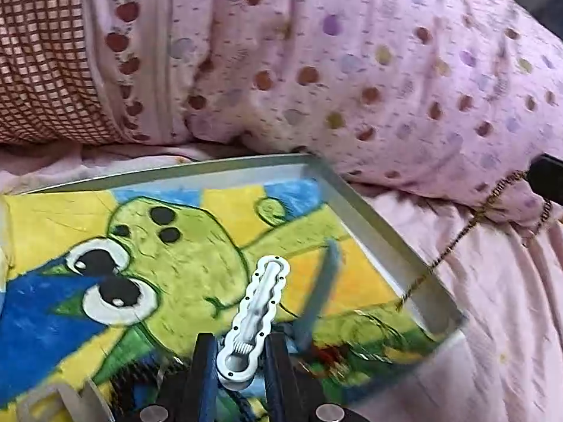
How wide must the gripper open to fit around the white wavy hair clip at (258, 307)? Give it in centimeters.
Approximately 1.4 centimeters.

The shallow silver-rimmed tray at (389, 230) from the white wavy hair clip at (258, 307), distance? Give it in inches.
9.5 inches

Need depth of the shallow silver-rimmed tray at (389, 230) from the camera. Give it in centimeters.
Somewhere near 32.7 centimeters.

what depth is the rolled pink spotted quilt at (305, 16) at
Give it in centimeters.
The camera is 26.0 centimeters from the rolled pink spotted quilt at (305, 16).

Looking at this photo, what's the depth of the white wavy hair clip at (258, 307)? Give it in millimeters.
133 millimeters from the camera.

